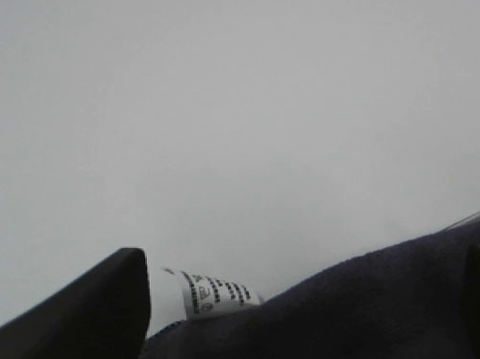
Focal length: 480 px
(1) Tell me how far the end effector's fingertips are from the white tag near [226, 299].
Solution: approx 77 millimetres
